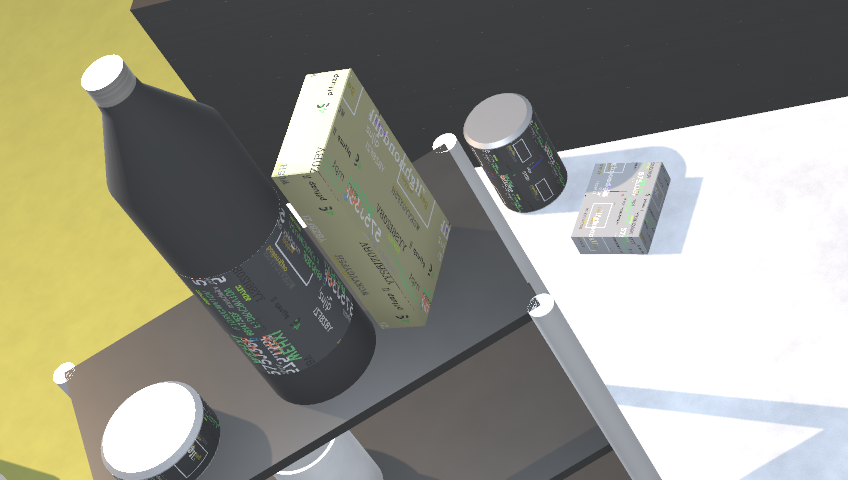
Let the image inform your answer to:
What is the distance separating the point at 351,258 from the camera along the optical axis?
1.251 meters

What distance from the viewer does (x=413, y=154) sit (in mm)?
2051

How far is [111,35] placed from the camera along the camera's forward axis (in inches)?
159.43

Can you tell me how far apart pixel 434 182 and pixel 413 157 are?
26.19 inches

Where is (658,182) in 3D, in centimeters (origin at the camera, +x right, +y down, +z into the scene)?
(23.1, -5.7, 176.2)

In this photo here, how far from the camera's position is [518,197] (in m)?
1.820

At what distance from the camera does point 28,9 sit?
4263 millimetres

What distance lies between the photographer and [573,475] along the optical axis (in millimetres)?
1603

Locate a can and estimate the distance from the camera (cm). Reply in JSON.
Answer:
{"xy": [515, 152], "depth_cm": 177.3}

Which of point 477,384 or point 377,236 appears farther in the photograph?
point 477,384

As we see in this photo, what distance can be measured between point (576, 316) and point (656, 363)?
10.9cm

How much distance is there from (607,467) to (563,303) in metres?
0.210

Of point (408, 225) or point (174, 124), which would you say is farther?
point (408, 225)

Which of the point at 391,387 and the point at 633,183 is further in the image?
the point at 633,183

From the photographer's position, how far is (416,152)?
2.047 m

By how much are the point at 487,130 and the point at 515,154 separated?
0.121 ft

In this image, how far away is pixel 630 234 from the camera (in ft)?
5.665

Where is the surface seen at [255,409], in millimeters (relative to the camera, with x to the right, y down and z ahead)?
(-124, 125, 1319)
